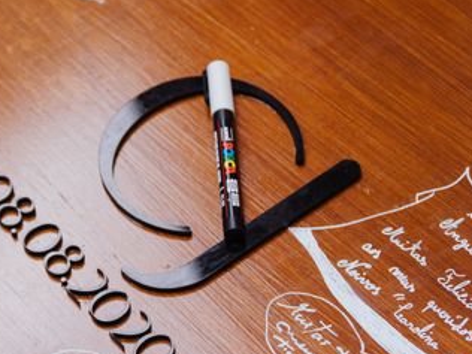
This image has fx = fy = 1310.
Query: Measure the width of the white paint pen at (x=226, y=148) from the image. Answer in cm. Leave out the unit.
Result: 1.6
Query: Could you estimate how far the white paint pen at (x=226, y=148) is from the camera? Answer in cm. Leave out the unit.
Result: 95.5
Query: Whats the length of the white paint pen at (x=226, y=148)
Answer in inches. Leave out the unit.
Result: 5.3
